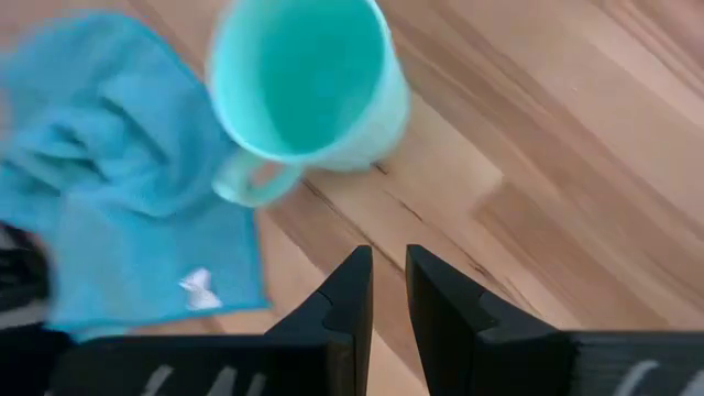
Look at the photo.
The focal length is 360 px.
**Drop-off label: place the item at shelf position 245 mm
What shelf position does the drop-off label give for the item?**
The label gives a shelf position of 245 mm.

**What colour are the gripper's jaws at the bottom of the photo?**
Black or very dark grey

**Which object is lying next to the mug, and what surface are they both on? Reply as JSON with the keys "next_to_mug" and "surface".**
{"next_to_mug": "cloth", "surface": "wooden surface"}

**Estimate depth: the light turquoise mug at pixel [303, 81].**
Roughly 0.230 m

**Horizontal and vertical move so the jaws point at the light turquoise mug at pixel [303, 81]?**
Left by 0.046 m, up by 0.046 m

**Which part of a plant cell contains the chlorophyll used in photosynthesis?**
Chlorophyll is contained in the chloroplasts.

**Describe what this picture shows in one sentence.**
A robot gripper's dark jaws point towards a light turquoise mug and a crumpled blue cloth on a wooden surface.

